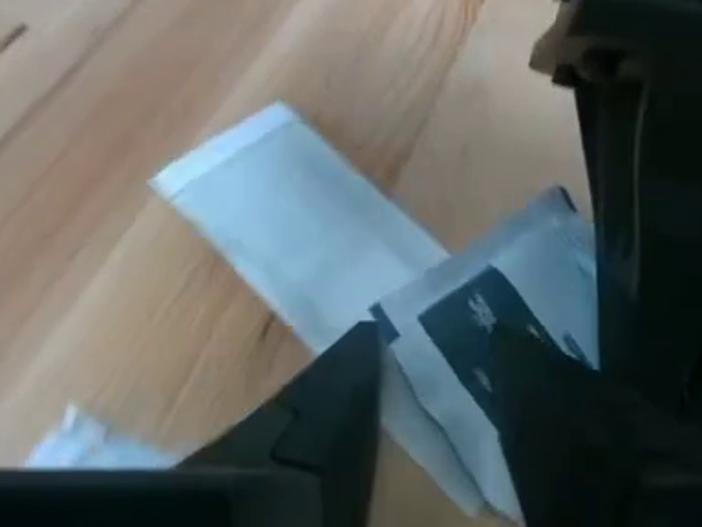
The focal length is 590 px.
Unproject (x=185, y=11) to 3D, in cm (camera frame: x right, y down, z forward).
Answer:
(-3.8, -5.8, 13.6)

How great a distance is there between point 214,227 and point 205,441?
38 millimetres

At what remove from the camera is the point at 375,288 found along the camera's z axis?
108mm

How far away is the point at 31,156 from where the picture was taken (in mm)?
115

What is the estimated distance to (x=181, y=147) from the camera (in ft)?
0.388

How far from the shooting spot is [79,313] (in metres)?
0.101

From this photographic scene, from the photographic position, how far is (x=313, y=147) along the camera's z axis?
0.121 meters

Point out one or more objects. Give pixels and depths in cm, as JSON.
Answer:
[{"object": "white strip", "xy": [308, 216], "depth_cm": 11.3}]

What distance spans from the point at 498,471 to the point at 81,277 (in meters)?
0.077

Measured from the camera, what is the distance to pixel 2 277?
0.103 m

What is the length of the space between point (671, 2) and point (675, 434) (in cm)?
5.0

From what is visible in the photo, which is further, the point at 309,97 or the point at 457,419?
the point at 309,97

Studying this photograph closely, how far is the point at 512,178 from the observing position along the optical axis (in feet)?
0.409

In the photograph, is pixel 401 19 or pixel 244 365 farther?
pixel 401 19

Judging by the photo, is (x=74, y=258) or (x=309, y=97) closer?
(x=74, y=258)

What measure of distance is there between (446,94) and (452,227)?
3.6cm

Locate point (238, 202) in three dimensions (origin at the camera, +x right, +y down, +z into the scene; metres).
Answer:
(-0.021, -0.012, 0.113)

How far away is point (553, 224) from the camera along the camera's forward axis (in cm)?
11.8
